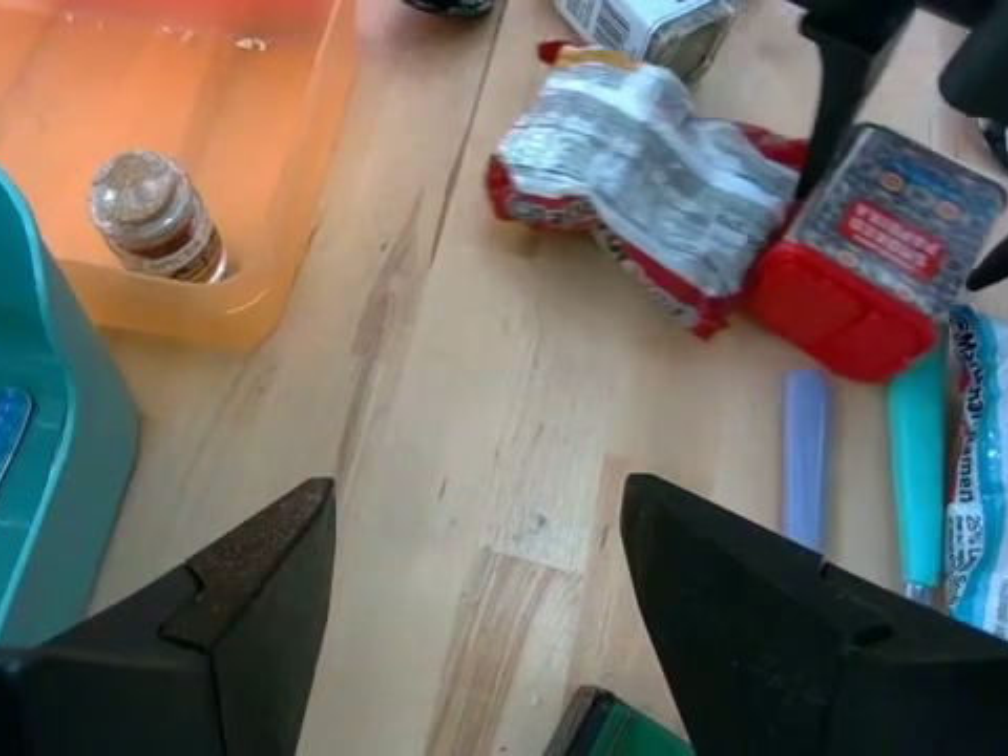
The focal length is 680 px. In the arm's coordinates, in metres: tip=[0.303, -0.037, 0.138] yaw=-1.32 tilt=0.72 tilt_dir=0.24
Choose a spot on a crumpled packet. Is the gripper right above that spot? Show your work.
Crumpled packet: pixel (643, 179)
Where the gripper would land: (442, 584)
Gap right in the picture ≈ 0.081 m
Gap up in the picture ≈ 0.154 m
Picture right, in the arm's axes = (cos(yaw), sin(yaw)) = (cos(-1.32), sin(-1.32)) = (0.248, -0.969)
Picture up, in the arm's axes = (-sin(yaw), cos(yaw)) = (0.969, 0.248)
Move = gap right × picture right + gap up × picture up = 0.081 × (0.248, -0.969) + 0.154 × (0.969, 0.248) = (0.169, -0.040) m
New position = tip + move = (0.303, -0.037) + (0.169, -0.040) = (0.472, -0.077) m
Distance to move = √(0.169² + (-0.040)²) = 0.174 m
Lined up (within 0.02 m)? 0.174 ≥ 0.02, so no
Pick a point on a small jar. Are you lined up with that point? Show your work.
Small jar: pixel (150, 211)
Where the gripper would land: (442, 584)
Gap right in the picture ≈ -0.106 m
Gap up in the picture ≈ 0.124 m
Picture right, in the arm's axes = (cos(yaw), sin(yaw)) = (cos(-1.32), sin(-1.32)) = (0.248, -0.969)
Picture up, in the arm's axes = (-sin(yaw), cos(yaw)) = (0.969, 0.248)
Move = gap right × picture right + gap up × picture up = -0.106 × (0.248, -0.969) + 0.124 × (0.969, 0.248) = (0.094, 0.133) m
New position = tip + move = (0.303, -0.037) + (0.094, 0.133) = (0.397, 0.096) m
Distance to move = √(0.094² + 0.133²) = 0.163 m
Lined up (within 0.02 m)? 0.163 ≥ 0.02, so no
